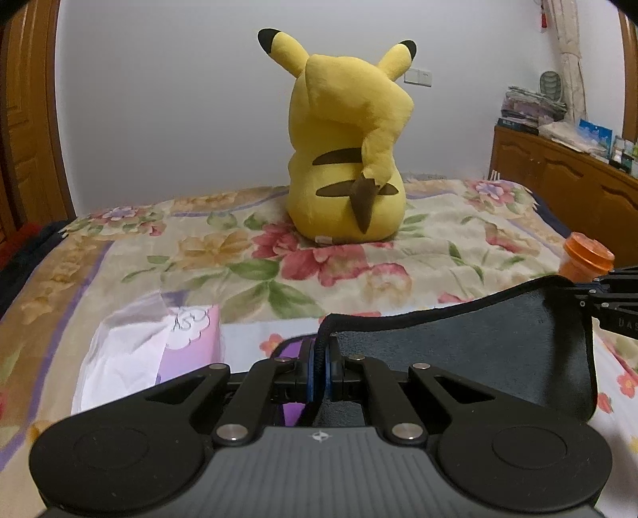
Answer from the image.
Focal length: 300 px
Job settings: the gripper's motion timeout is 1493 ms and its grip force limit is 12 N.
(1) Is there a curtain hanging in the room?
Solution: Yes, at the right.
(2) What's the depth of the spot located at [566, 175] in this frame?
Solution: 102.2 cm
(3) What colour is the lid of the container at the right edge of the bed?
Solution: Orange
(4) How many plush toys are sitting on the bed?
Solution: There is one plush toy on the bed.
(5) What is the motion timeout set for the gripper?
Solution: The motion timeout is 1493 ms.
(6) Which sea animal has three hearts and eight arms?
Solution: An octopus has three hearts and eight arms.
